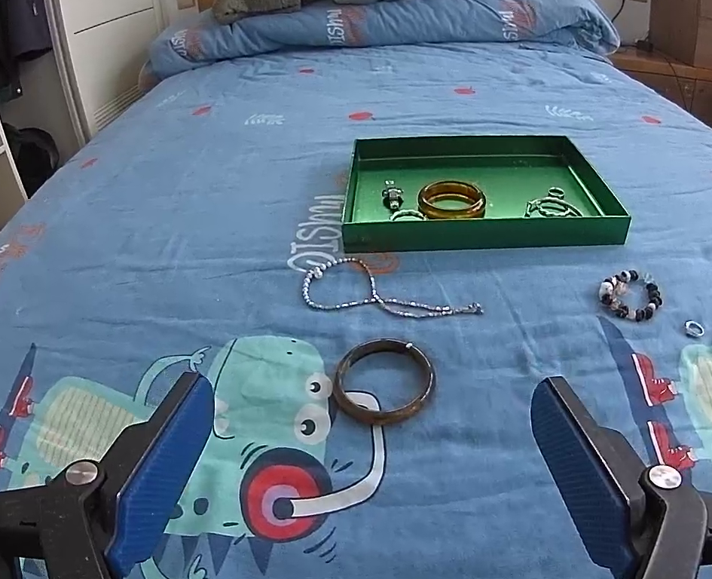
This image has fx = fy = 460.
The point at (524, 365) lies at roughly 34.0 cm from the camera.
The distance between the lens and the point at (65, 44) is 115.9 cm.
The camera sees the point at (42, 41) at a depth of 108.1 cm.
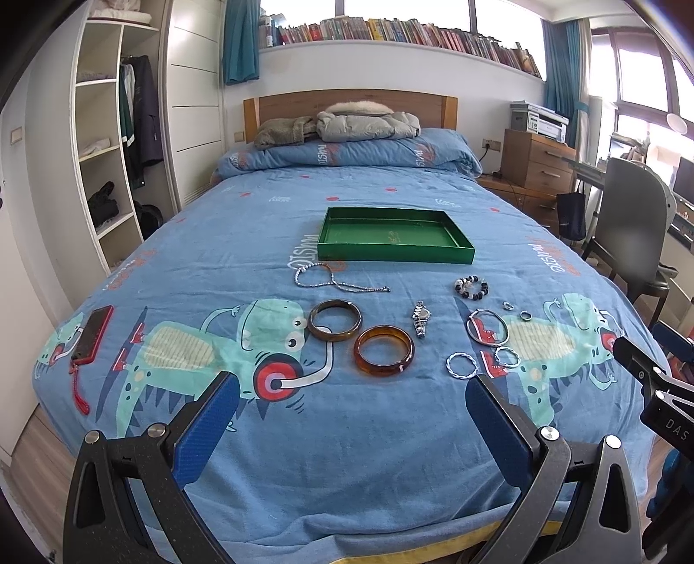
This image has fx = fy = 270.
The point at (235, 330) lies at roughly 36.0 cm from the camera.
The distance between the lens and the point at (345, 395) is 28.4 cm.
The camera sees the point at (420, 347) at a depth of 33.3 cm.
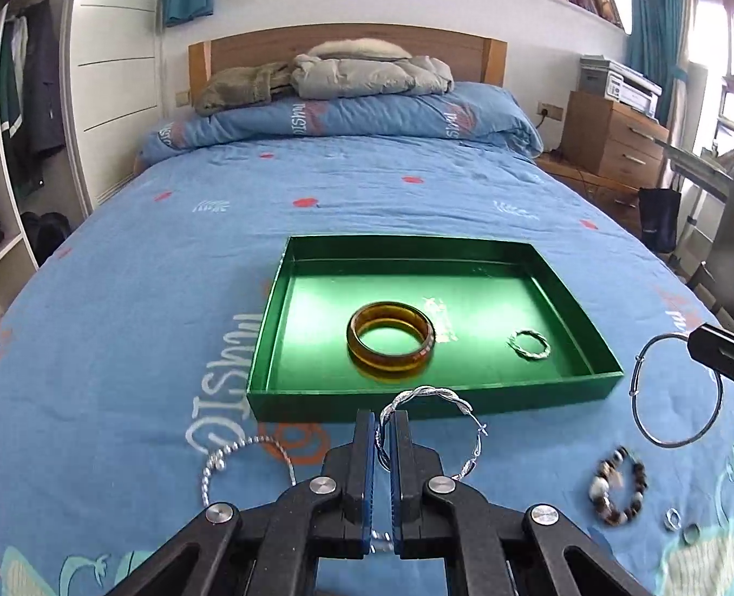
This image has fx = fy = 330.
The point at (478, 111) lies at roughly 108.1 cm from the camera.
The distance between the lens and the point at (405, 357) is 25.7 cm.
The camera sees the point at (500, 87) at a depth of 127.9 cm.
